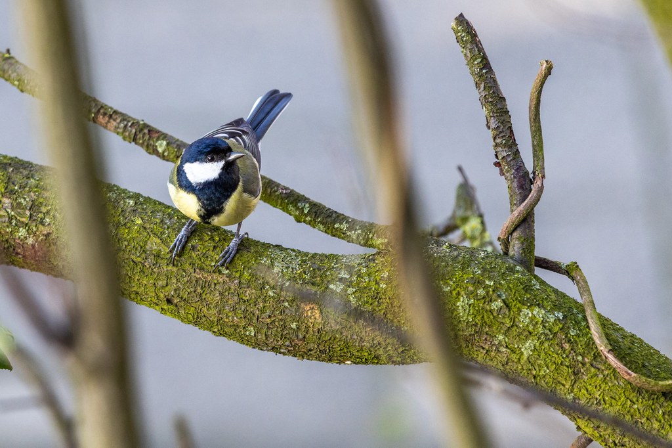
Give the depth of the great tit bird relative to the camera. [mm] Digits only.
591

How far off is the spot at x=510, y=155 from whoever took this picture? [mm] Digits only.
475

Which is closest to the camera between the spot at x=114, y=385 and the spot at x=514, y=280?
spot at x=114, y=385

Has the spot at x=79, y=157 got more than 400 mm of space between it and the camera?
no

Find the real distance, not the image one, between the great tit bird at x=223, y=173 and the spot at x=510, y=155. [mm] Digits only.
190

